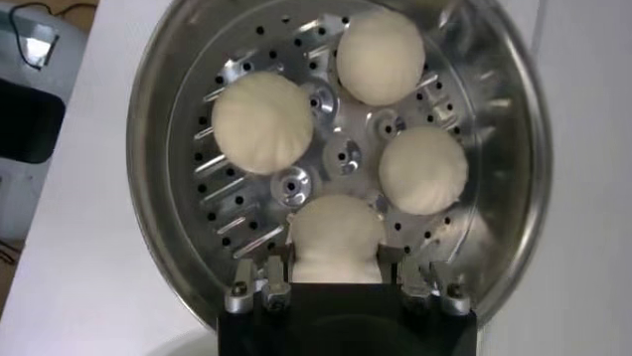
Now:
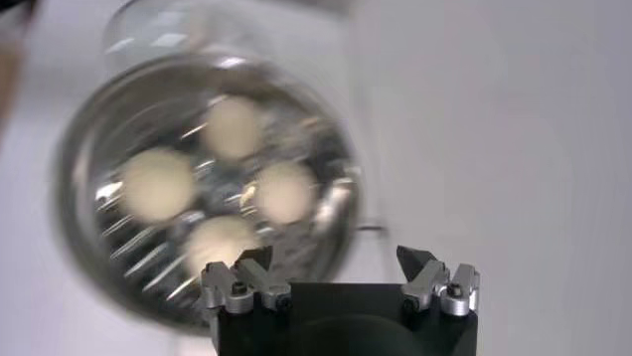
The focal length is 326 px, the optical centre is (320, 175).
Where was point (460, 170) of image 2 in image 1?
out of view
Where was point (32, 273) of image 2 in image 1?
[120, 169]
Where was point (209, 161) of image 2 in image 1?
[333, 100]
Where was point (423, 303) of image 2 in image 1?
on the gripper
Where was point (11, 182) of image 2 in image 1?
[108, 60]
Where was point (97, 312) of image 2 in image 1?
hidden
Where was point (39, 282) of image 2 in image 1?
[126, 181]
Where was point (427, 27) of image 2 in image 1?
out of view
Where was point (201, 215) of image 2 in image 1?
[308, 173]
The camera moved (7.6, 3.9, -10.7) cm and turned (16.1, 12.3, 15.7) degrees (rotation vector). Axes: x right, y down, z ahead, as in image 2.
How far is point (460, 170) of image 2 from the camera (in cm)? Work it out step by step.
In image 1: out of view, so can't triangulate
Depth by eye: about 47.5 cm
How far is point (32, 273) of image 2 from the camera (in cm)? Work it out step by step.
In image 1: (120, 169)
Lens distortion: small
Without the rotation = (120, 169) rotated by (-16.1, -12.3, -15.7) degrees = (11, 351)
Disparity in y = 351 - 273 = 78 px
Pixels from centre = 351 - 175 = 176 px
Depth = (focal length * move down - pixels from centre * move ahead) / disparity = (326 * 3.9 - 176 * (-10.7)) / 78 = (1271.4 - (-1883.2)) / 78 = 3154.6 / 78 = 40.4 cm
